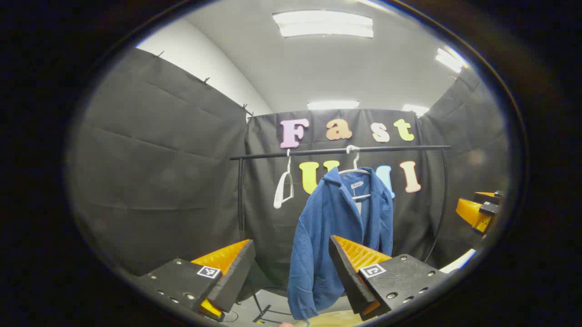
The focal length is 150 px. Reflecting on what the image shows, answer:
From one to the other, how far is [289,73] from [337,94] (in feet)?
3.55

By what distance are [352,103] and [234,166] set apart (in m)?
2.80

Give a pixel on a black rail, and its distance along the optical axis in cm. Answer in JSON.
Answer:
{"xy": [341, 150], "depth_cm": 50.8}

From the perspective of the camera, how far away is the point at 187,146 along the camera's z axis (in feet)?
2.65

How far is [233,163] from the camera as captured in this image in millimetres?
1262

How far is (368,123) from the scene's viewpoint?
1.20 metres

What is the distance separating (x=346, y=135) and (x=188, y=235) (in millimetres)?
1560

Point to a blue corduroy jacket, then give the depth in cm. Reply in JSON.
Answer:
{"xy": [336, 227], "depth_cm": 36.3}

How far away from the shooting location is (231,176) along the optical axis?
1.20m

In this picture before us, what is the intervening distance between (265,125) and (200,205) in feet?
3.68

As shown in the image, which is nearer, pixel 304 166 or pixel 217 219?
pixel 217 219

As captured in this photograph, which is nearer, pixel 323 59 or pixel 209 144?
pixel 209 144

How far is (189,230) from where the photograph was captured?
0.69 metres

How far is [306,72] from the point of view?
206.8 cm

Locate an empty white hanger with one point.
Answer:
[283, 188]

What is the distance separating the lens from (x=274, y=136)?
1.45 m

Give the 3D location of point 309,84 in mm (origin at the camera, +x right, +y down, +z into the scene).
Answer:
(368, -1747, 2383)

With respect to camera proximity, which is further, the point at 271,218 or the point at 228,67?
the point at 228,67

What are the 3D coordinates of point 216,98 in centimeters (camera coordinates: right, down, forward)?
(-69.6, -70.1, 109.8)

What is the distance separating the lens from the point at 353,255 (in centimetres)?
9.2
